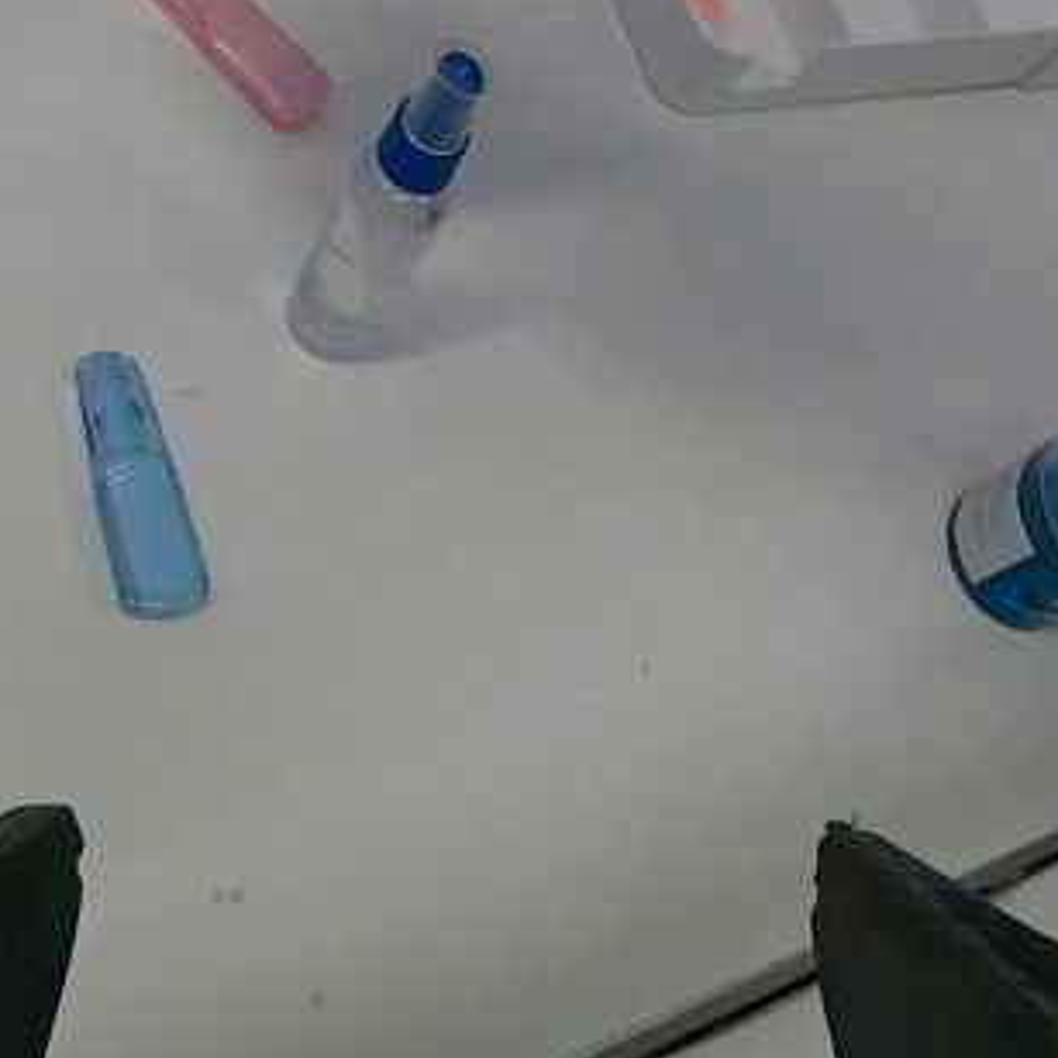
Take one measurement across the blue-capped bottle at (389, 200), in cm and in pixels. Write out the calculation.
Physical size ~ 2.9 cm
Edges: (348, 179), (440, 227)
Size in the image = sqrt((440 - 348)**2 + (227 - 179)**2) = 104 px
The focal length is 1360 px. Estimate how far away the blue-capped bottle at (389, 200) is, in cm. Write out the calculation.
Distance = focal length * physical size / size in the image = 1360 * 2.9 / 104 = 37.9 cm
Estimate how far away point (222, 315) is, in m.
0.44
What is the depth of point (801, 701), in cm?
48.9
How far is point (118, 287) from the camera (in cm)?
43.1
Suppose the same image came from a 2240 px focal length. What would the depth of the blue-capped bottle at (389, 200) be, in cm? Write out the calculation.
Distance = focal length * physical size / size in the image = 2240 * 2.9 / 104 = 62.5 cm
